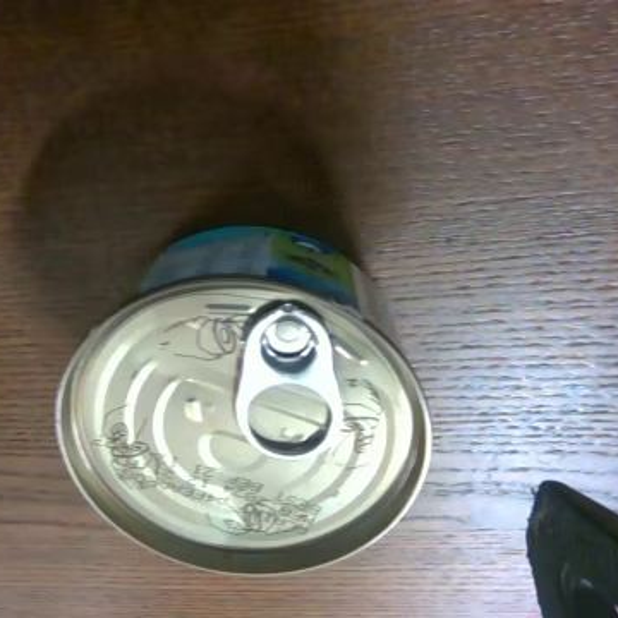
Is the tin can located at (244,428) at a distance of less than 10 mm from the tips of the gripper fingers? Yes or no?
No.

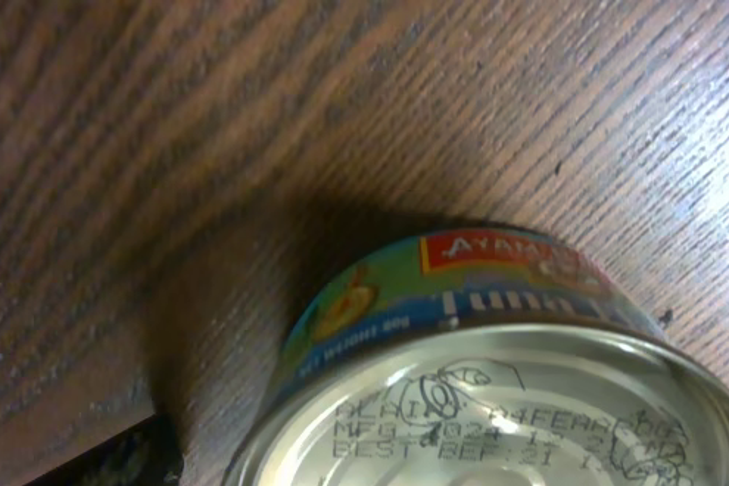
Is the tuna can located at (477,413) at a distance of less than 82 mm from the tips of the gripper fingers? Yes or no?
Yes.

